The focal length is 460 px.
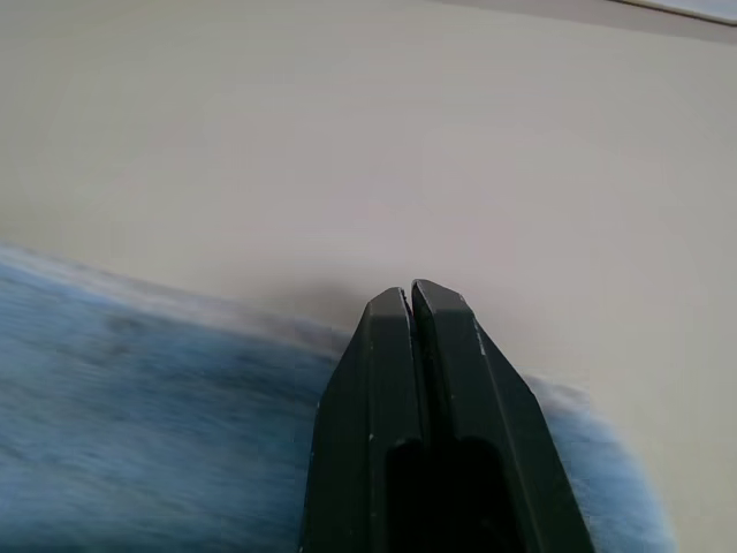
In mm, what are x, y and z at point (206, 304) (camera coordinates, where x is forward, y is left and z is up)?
(100, 35, -7)

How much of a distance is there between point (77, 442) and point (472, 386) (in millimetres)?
73

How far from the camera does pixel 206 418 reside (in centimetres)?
9.0

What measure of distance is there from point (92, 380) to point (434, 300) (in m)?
0.071

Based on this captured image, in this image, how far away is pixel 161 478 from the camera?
0.081 metres

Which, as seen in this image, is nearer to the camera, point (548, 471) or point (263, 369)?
point (548, 471)

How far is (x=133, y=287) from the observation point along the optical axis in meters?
0.101

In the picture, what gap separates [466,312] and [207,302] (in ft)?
0.186

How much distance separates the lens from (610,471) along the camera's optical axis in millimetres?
82

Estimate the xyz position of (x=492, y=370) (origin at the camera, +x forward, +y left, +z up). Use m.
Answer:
(0.067, -0.019, -0.014)

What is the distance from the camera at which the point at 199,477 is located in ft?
0.270

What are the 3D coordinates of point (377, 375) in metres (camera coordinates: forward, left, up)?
(0.065, -0.002, -0.014)

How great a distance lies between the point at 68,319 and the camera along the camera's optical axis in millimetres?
103

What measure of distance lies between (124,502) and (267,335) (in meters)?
0.042

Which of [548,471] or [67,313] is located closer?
[548,471]

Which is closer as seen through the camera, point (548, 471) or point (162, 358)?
point (548, 471)

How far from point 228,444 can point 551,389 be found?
6.1cm

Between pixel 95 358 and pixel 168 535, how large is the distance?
1.61 inches

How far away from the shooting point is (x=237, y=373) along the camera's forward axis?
0.098 meters

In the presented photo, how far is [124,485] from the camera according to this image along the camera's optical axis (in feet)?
0.262

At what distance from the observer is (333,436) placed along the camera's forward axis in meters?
0.061
